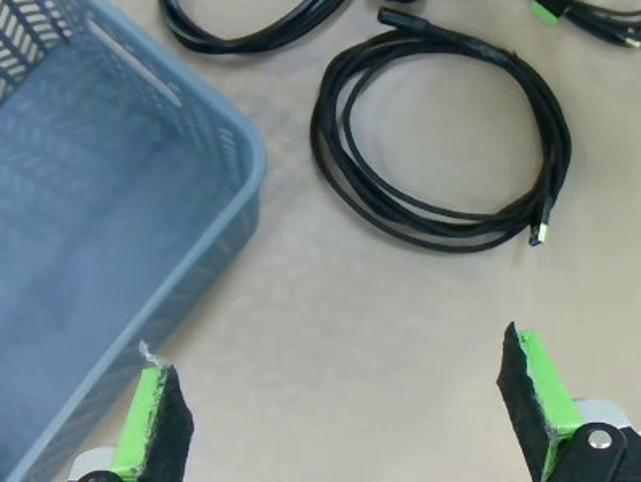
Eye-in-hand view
> From the camera, how far is pixel column 511, row 277?
(A) 655mm
(B) 370mm
(C) 1162mm
B
> Estimate, in the real 3D scene, the distance from pixel column 484, row 381 to pixel column 506, row 201.
(A) 55mm
(B) 573mm
(C) 120mm
(D) 263mm
C
> closer one? pixel column 150, row 167 / pixel column 155, row 84
(A) pixel column 150, row 167
(B) pixel column 155, row 84
B
> i need the depth for pixel column 466, row 111
(A) 196mm
(B) 748mm
(C) 383mm
C
> In this picture, how far from the camera is pixel column 484, row 381?
(A) 542mm
(B) 361mm
B
> Depth of pixel column 506, row 201 from the viewer?
(A) 376mm
(B) 179mm
A
> More than 800mm between the camera and pixel column 299, row 124?
(A) No
(B) Yes
A
